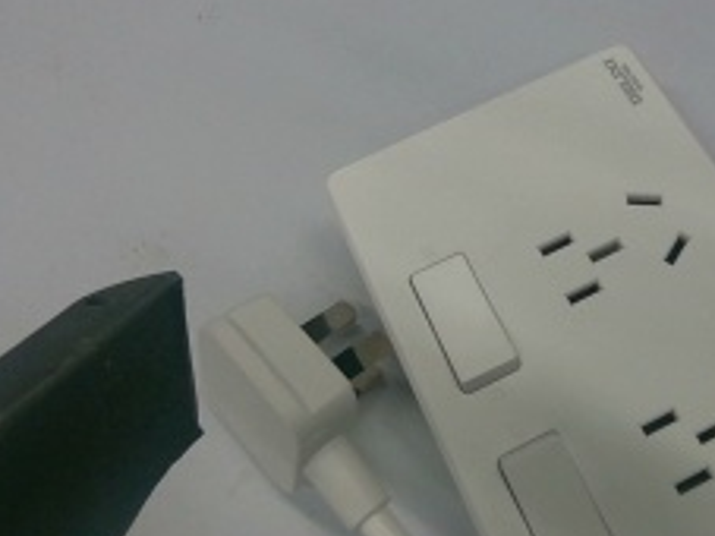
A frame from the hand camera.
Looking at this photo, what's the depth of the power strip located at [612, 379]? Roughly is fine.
14 centimeters
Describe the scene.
A white panel with rocker switches and socket slots lies on a pale, plain surface at the right. A white plug with metal prongs rests against its left side, with its cord running out of the bottom of the view. A dark gripper finger reaches in from the left.
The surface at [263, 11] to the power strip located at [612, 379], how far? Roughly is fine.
16 centimeters
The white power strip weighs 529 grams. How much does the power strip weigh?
The power strip weighs 529 grams.
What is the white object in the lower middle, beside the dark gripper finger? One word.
Plug
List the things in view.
A white plug with a cord, a white panel with switches and slots, and a dark gripper finger are in view on a pale surface.
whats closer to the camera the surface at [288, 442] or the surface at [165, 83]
The surface at [288, 442]
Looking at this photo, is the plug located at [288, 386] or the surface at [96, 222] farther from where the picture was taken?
The surface at [96, 222]
